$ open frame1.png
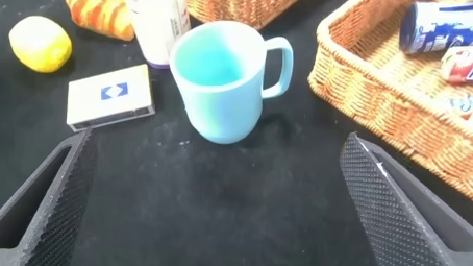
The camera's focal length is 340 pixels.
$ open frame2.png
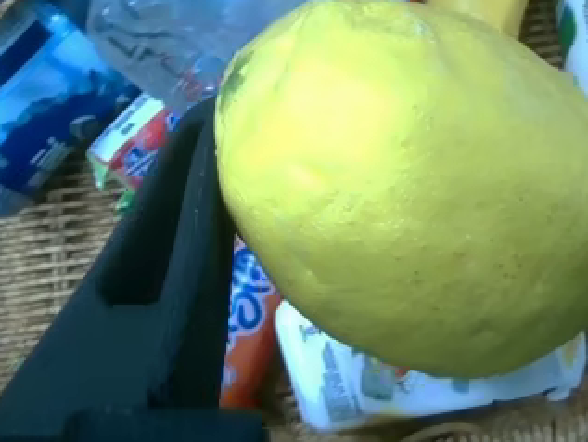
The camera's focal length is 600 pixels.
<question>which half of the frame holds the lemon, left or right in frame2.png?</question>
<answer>Right</answer>
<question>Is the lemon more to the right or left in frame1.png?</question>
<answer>Left</answer>
